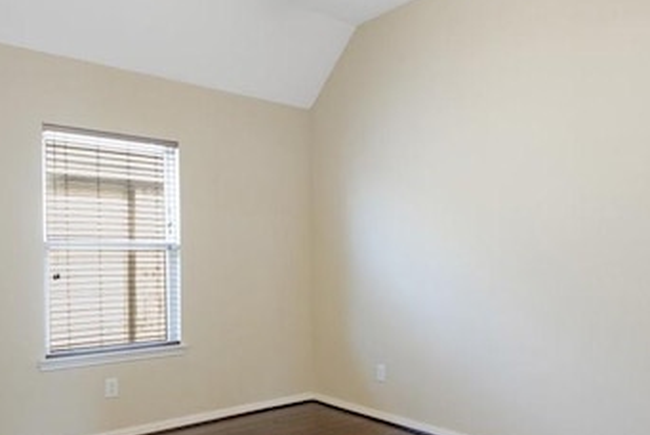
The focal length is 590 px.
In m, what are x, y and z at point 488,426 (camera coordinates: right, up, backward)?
(1.01, -1.29, -3.53)

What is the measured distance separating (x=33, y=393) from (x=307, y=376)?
2.10 metres

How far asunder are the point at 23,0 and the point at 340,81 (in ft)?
7.34

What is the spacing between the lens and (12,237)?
355cm

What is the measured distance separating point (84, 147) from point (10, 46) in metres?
0.70

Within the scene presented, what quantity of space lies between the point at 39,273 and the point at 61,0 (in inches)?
62.4

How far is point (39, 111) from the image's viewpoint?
369 centimetres

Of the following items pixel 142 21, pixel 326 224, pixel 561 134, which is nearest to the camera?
pixel 561 134

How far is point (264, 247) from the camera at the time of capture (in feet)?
15.5

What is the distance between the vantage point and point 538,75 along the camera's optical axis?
3398 mm

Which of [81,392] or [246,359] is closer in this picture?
[81,392]

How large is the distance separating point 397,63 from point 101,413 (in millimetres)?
3099

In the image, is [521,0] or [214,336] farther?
[214,336]

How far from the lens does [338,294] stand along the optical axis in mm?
4715

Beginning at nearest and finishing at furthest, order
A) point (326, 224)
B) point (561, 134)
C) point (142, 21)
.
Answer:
point (561, 134)
point (142, 21)
point (326, 224)

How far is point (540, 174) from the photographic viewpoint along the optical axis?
3354mm

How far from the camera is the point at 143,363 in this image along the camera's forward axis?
4029 millimetres

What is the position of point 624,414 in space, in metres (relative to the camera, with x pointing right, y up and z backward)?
(1.54, -1.01, -2.92)

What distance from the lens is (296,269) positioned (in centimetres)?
490

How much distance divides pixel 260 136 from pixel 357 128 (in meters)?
0.77

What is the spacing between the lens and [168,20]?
13.0 feet

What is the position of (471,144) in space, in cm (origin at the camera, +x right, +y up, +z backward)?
(93, 45, -375)
